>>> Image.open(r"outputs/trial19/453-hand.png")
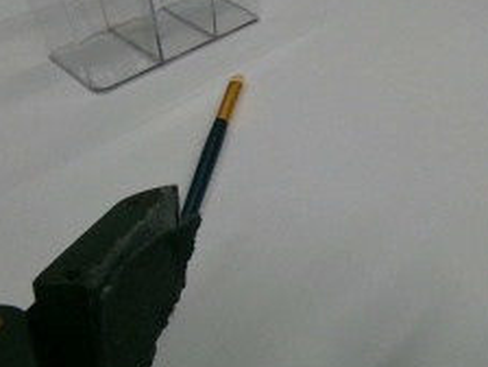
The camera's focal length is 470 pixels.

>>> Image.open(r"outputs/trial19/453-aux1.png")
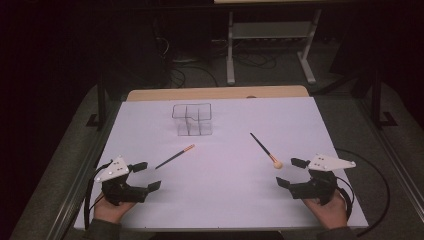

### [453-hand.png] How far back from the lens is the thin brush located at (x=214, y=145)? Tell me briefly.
About 23.8 cm.

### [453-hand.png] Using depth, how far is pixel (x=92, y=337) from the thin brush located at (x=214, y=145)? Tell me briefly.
17.4 cm or so.

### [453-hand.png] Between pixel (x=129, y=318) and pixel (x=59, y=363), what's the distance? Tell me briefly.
Around 1.1 cm.

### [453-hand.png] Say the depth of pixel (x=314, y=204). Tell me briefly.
It's about 21.5 cm away.

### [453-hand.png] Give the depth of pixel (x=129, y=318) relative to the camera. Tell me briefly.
Pixel (x=129, y=318) sits about 7.6 cm away.

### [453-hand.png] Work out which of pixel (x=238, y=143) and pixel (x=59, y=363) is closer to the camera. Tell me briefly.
Going with pixel (x=59, y=363).

